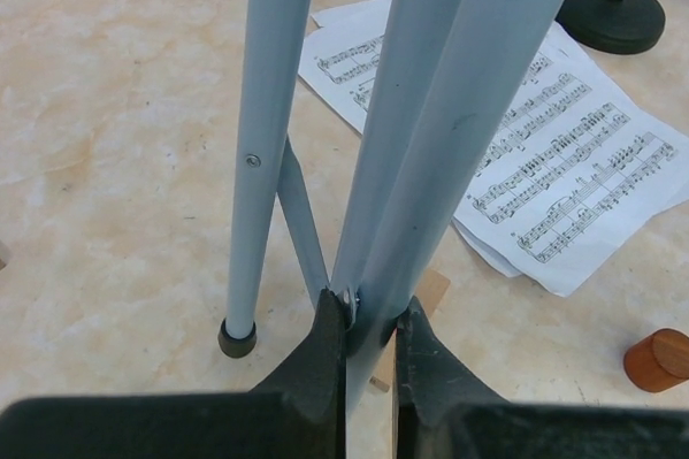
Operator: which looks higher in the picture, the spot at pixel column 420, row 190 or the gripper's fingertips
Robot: the spot at pixel column 420, row 190
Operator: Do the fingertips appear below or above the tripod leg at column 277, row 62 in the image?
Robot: below
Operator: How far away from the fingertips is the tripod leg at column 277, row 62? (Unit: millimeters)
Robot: 73
